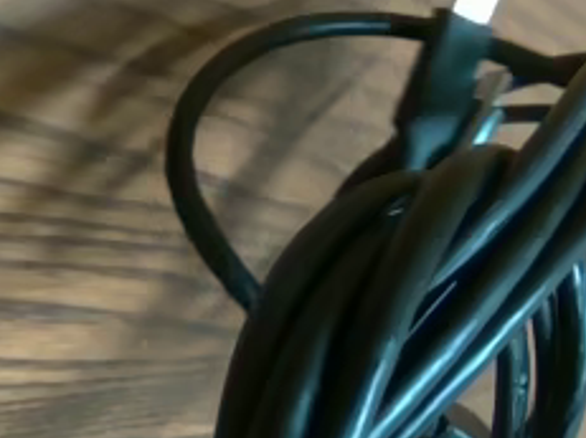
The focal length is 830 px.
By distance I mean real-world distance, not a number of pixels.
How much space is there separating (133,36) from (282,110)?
1.85 inches

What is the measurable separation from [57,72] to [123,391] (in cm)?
7.1

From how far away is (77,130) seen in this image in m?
0.14

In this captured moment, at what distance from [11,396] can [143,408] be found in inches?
1.49

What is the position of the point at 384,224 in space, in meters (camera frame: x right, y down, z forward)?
(0.010, 0.001, 0.092)

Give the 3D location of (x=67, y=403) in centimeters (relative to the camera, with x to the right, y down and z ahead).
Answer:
(-4.4, 3.6, 15.8)

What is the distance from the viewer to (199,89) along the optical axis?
152 millimetres

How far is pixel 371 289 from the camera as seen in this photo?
8.5cm

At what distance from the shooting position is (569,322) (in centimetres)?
11.0

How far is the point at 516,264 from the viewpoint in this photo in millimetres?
91

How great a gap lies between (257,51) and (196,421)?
0.09 metres

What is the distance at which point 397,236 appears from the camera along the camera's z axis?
89 millimetres

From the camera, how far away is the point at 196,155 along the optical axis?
0.538 feet

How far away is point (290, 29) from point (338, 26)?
1.3 centimetres

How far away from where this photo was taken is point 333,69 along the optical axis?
19.0 centimetres

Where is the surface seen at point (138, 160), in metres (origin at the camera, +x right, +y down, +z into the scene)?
(-0.028, -0.010, 0.152)

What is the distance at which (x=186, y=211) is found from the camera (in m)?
0.16
